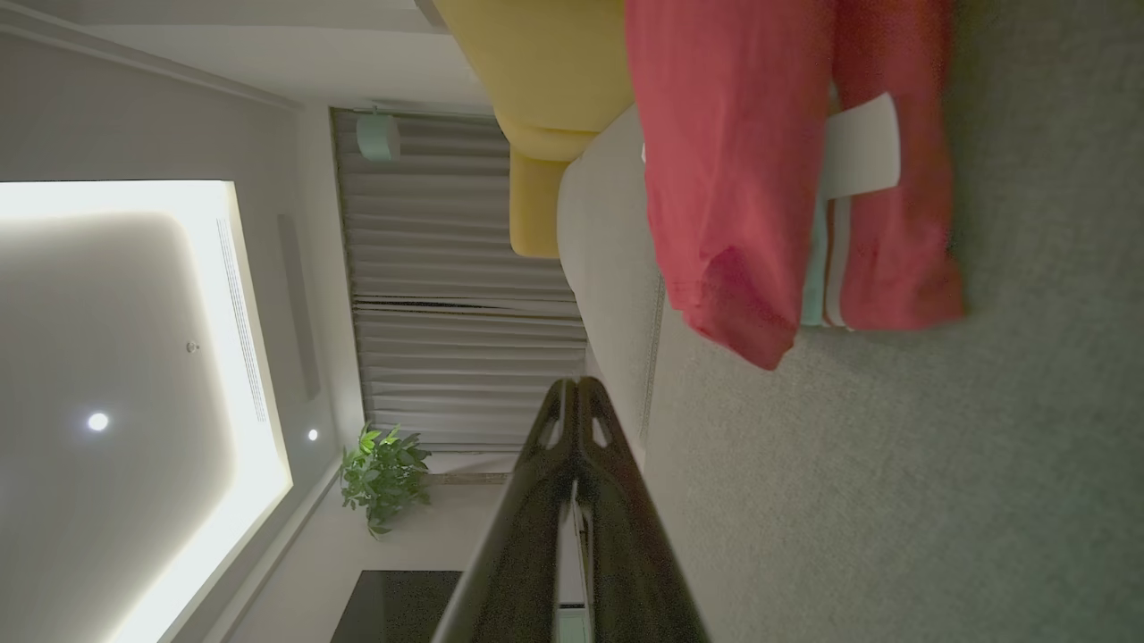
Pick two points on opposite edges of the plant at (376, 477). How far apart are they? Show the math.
Real size ≈ 67.7 cm
Edges: (344, 500), (419, 448)
Size in pixels = √((419 - 344)² + (500 - 448)²) = 91 px
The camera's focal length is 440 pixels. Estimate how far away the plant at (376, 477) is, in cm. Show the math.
Distance from the camera = focal length × real size / size in pixels = 440 × 67.7 / 91 = 327.3 cm
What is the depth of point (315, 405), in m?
3.739
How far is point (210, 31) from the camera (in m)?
1.505
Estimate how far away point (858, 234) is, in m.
0.134
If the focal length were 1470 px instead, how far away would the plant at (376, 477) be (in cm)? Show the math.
Distance from the camera = focal length × real size / size in pixels = 1470 × 67.7 / 91 = 1093.6 cm
